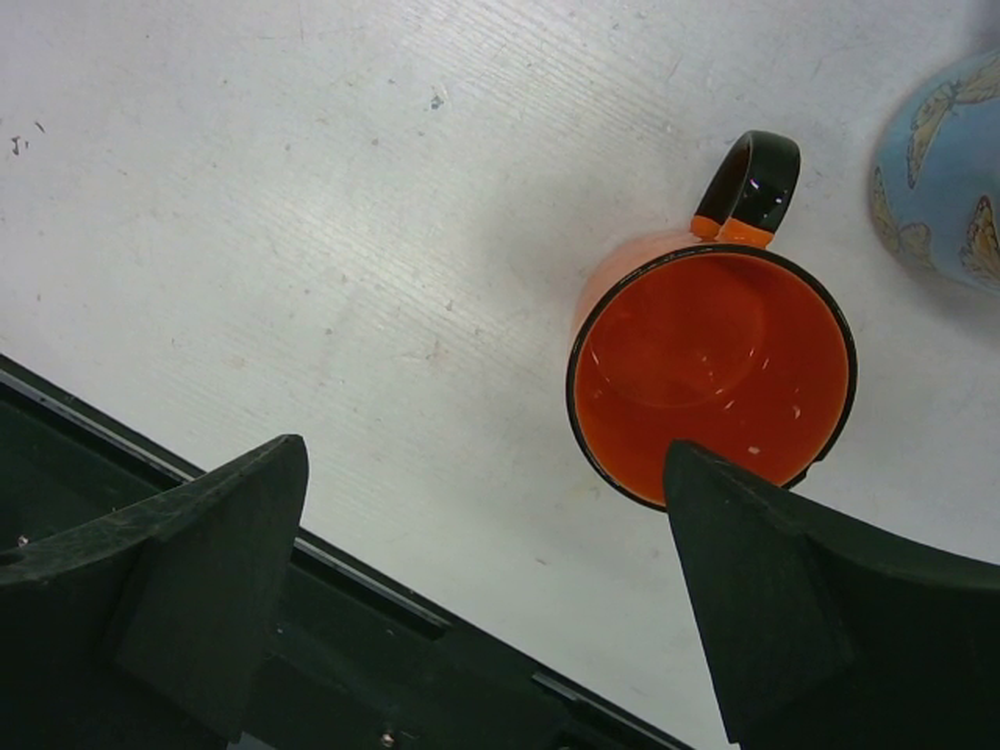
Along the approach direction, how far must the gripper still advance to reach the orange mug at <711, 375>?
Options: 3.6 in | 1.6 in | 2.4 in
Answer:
3.6 in
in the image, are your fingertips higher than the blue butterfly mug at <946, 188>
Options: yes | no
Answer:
no
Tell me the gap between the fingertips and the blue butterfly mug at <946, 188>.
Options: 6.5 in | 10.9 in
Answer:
6.5 in
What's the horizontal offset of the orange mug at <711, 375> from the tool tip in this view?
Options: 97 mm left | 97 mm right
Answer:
97 mm right
